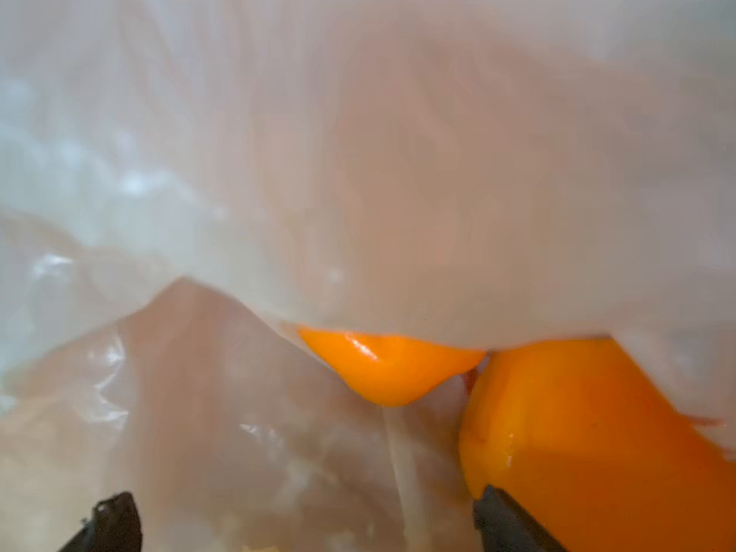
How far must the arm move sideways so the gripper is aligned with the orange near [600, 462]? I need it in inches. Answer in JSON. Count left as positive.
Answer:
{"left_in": -3.3}
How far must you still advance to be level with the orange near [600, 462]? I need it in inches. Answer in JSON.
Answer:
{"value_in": 0.7}
